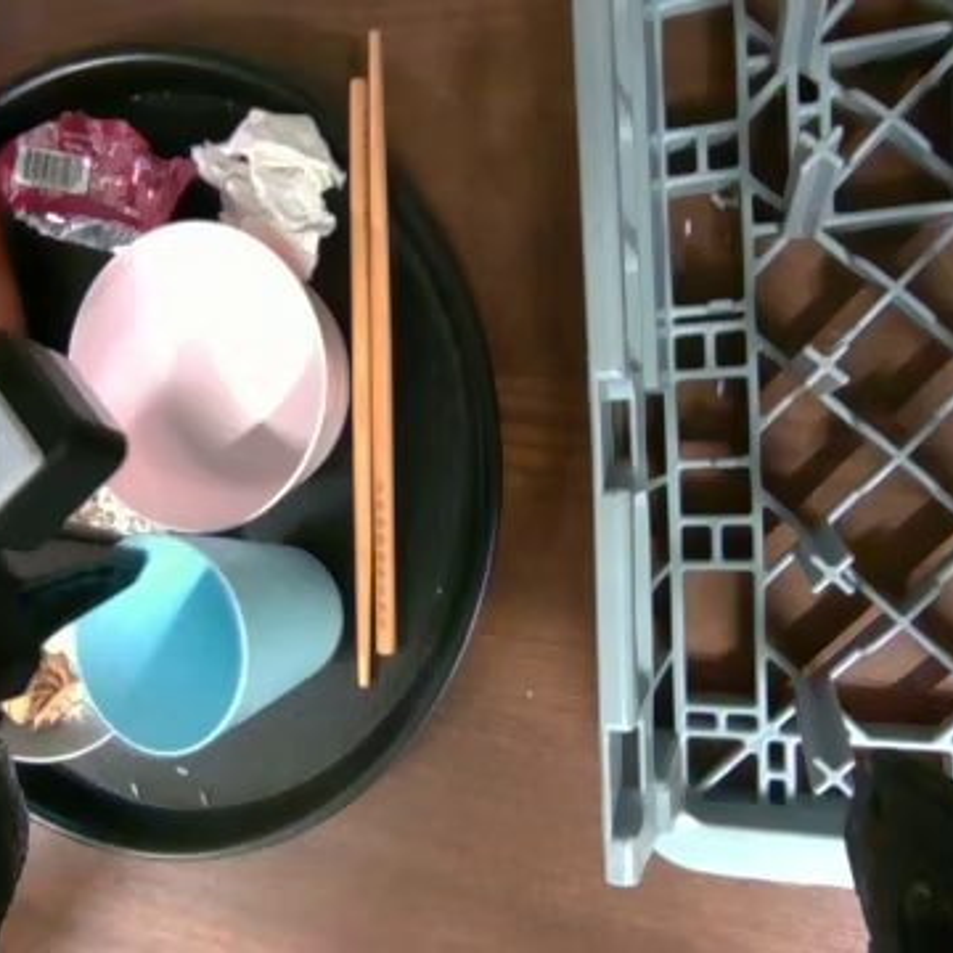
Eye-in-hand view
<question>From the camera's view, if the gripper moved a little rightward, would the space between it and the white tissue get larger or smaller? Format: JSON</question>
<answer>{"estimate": "larger"}</answer>
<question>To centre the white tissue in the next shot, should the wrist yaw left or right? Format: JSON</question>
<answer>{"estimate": "left"}</answer>
